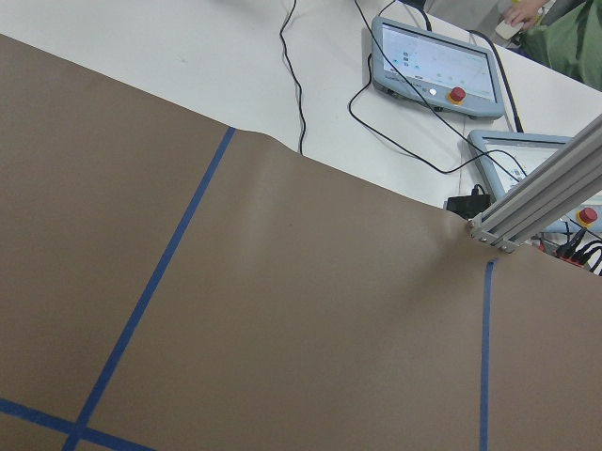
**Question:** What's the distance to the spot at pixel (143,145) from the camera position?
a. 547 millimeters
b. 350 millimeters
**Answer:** a

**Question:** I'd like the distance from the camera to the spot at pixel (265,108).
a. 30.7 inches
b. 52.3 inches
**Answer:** a

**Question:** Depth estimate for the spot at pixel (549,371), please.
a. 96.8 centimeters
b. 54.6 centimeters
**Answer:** b

